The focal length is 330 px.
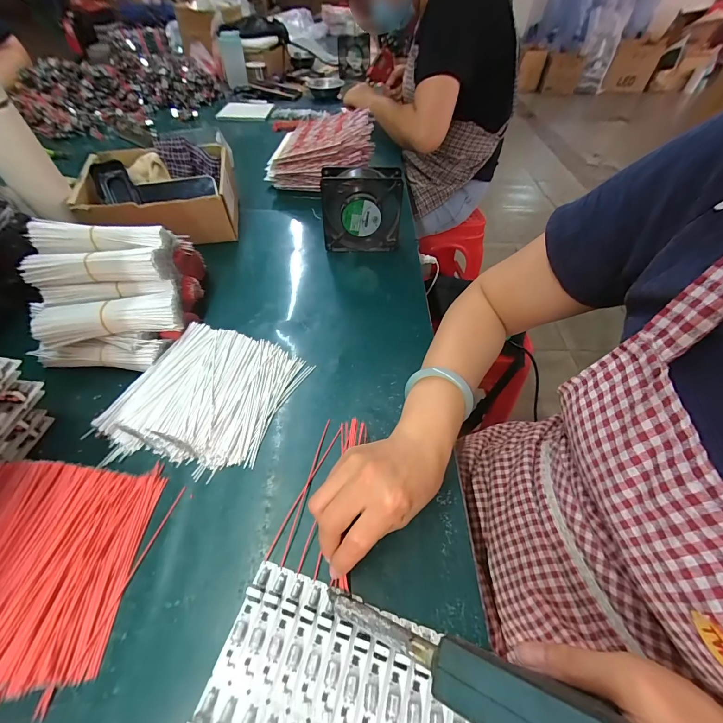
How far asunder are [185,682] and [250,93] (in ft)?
4.948

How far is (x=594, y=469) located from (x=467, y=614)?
14.9 centimetres

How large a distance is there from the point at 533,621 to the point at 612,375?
0.240 m

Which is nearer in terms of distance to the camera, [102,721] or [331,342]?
[102,721]

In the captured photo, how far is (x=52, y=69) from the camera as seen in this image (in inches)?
36.91

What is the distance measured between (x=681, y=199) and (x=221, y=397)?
0.404 m

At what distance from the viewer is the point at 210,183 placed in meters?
0.581

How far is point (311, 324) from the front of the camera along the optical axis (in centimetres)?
46.3

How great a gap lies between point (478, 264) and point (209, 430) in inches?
45.27

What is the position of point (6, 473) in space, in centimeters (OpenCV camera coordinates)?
(-32.2, 10.2, 30.1)

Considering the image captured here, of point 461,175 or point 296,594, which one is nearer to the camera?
point 296,594

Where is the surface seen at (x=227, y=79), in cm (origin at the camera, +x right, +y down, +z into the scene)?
(-51.1, -107.6, 126.8)

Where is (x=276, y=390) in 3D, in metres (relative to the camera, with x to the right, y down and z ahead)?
(-0.100, 0.033, 0.389)

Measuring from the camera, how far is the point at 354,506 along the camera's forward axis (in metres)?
0.249

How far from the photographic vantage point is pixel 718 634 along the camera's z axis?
0.548 ft

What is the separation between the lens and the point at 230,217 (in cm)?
54.0

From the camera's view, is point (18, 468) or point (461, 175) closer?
point (18, 468)

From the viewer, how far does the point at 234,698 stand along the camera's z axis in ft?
0.752

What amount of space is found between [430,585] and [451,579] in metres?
0.018

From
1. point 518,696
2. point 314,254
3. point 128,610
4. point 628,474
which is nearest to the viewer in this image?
point 518,696

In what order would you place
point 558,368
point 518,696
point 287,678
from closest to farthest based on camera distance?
point 518,696, point 287,678, point 558,368

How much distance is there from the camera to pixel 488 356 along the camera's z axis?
0.360m

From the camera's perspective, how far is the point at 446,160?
0.912 m
